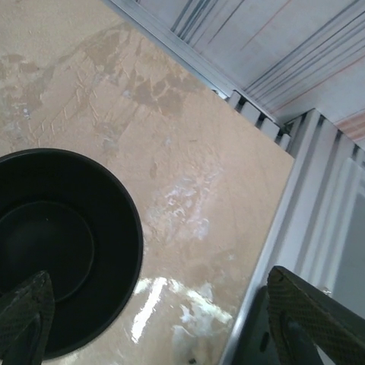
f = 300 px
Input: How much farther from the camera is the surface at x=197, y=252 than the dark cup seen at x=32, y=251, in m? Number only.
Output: 0.060
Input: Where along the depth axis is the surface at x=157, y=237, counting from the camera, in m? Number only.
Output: 0.236
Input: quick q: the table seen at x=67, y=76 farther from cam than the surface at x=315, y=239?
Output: no
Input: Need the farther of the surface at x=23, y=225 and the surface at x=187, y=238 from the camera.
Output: surface at x=187, y=238
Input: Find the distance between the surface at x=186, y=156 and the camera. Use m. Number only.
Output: 0.266
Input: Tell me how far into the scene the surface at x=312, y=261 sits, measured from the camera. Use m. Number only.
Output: 0.304
